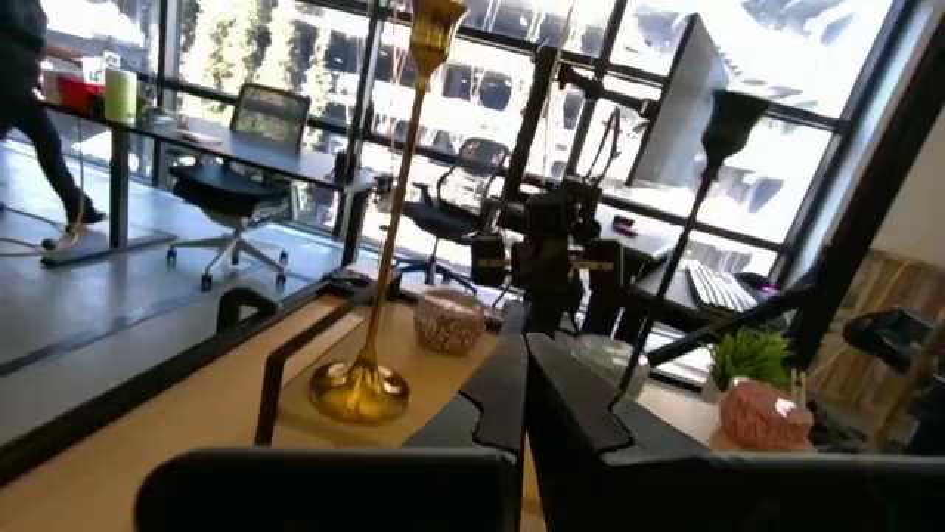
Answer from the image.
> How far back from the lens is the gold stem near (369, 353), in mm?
Looks like 310 millimeters.
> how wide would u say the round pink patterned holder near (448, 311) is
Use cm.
That'd be about 5.8 centimeters.
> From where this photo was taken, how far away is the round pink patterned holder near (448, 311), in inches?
That's 15.3 inches.
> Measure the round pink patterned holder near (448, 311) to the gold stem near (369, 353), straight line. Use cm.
9.4 centimeters
